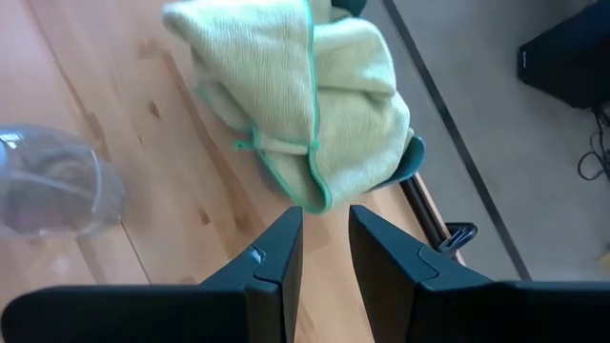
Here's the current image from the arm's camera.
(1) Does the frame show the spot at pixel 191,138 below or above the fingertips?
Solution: Above
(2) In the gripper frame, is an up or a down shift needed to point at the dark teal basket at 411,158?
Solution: Down
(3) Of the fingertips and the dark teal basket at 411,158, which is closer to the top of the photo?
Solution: The dark teal basket at 411,158
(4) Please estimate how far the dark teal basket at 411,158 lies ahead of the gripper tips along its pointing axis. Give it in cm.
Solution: 24.0cm
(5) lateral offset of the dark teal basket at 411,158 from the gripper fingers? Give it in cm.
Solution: Right by 11.1cm
